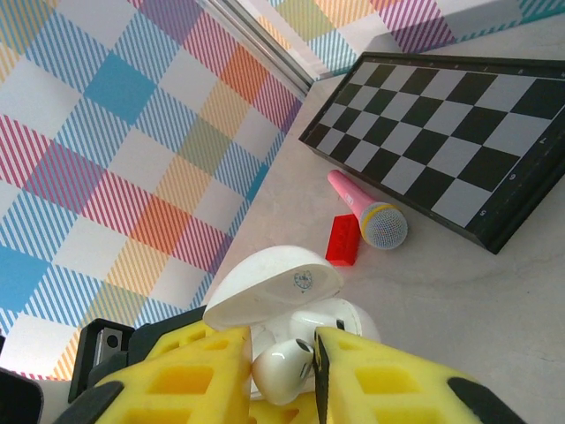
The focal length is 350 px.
Between the earbud near (x=281, y=368) and the pink toy microphone, the one lying at greater depth is the pink toy microphone.
To grasp the earbud near (x=281, y=368), the gripper must open about 1.7 cm.
The camera's distance to the small red block comes out to 44.1 cm.
For the small red block, the width is 3.7 cm.
The longest measurement of the small red block is around 6.7 cm.
